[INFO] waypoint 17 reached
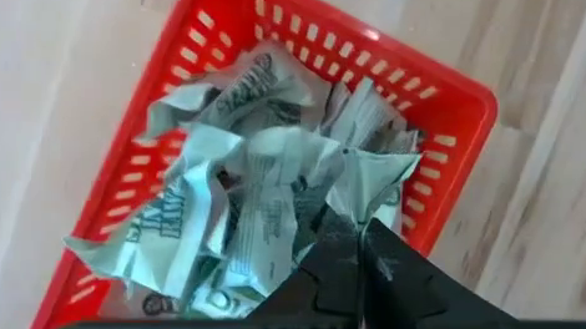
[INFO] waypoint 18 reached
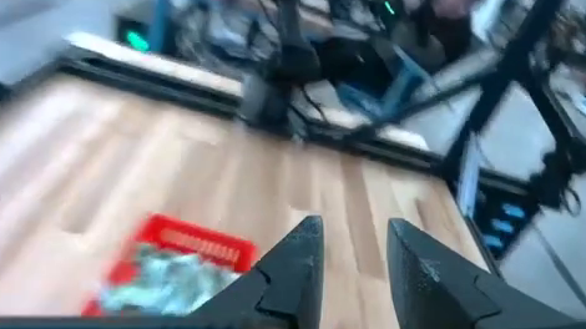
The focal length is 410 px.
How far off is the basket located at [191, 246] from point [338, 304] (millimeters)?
Around 174 mm.

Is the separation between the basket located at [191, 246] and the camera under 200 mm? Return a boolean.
False

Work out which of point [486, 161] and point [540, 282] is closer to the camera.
Point [486, 161].

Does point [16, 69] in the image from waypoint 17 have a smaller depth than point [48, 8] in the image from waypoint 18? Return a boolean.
True

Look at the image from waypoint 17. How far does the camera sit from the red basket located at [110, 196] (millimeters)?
Around 141 mm.

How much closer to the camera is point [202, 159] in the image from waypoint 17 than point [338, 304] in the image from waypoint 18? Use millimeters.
316 mm.

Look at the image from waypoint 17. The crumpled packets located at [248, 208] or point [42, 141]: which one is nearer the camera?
The crumpled packets located at [248, 208].

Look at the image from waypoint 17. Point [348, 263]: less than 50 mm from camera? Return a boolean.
False

